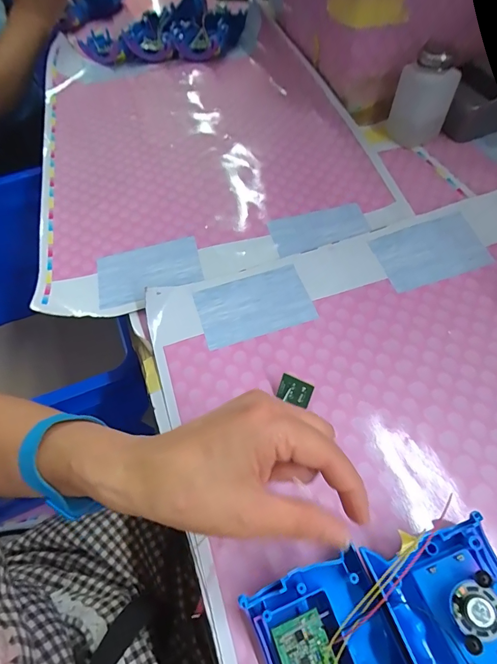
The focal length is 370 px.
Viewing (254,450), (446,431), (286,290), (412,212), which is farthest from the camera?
(412,212)

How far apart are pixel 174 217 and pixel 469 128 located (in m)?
0.386

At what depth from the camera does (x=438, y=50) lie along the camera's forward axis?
418 millimetres

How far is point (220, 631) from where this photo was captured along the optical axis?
23.8cm

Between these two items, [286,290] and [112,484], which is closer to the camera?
[112,484]

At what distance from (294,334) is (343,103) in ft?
1.136

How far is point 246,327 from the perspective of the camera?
0.357m

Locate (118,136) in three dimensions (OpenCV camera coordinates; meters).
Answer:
(-0.179, -0.270, 0.518)

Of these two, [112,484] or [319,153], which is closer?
[112,484]

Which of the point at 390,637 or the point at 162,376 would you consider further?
the point at 162,376

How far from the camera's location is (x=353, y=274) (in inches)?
14.87

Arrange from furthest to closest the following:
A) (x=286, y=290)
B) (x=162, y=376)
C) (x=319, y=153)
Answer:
(x=319, y=153), (x=286, y=290), (x=162, y=376)

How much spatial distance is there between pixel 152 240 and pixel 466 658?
0.420m

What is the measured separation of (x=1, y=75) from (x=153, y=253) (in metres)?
0.553

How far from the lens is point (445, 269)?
0.376m

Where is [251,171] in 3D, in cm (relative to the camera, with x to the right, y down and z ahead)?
(0.4, -20.2, 47.0)

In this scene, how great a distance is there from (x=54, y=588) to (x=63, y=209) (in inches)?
15.88

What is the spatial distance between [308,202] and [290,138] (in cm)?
12.1

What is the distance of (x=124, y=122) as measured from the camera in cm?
54.4

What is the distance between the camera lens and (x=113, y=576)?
1.257ft

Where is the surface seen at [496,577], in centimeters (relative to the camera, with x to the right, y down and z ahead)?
(15.4, 15.2, 23.0)

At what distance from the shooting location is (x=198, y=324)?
35.8 cm

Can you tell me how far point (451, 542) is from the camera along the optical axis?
0.788ft
